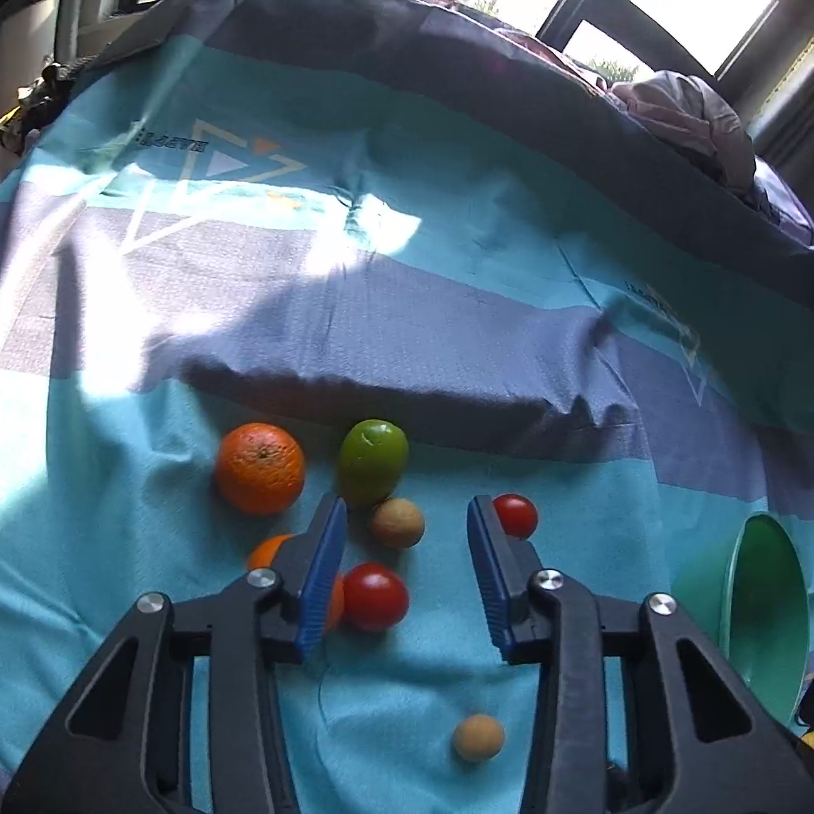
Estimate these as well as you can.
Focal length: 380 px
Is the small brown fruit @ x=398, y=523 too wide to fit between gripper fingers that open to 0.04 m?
no

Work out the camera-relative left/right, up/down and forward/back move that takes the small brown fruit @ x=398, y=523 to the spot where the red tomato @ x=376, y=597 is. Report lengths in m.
0.009 m to the left, 0.027 m down, 0.024 m back

